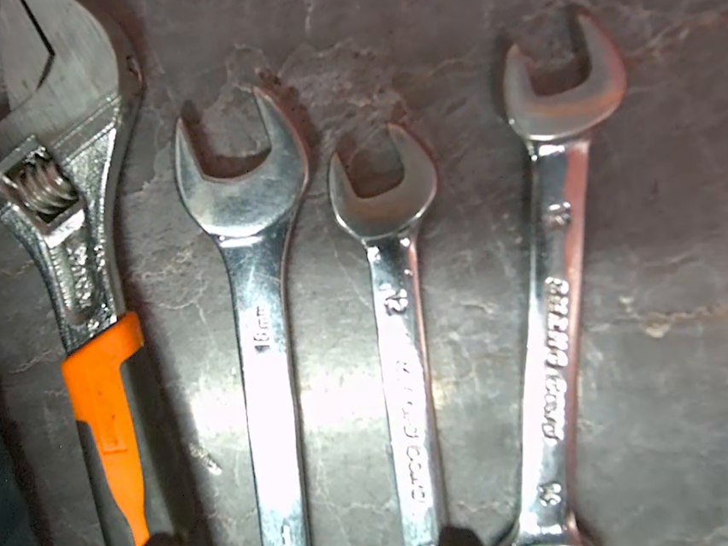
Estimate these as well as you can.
Guess how far the orange-handled adjustable wrench seen at <107, 394> is from the lens. I need it in mm.
151
Along the viewing direction, how far away is the spot at <293, 233> (mm)?
151
What's the depth to the spot at <488, 466> (mm)?
167
Of the two, the spot at <368, 519> and the spot at <662, 207>, which is closest to the camera?
spot at <662, 207>
Estimate how far the orange-handled adjustable wrench seen at <107, 394> lies from the spot at <662, 207> in the physical scene. I need it in mm.
148
Is the spot at <162, 292> or the spot at <32, 32> the nearer one?
spot at <32, 32>
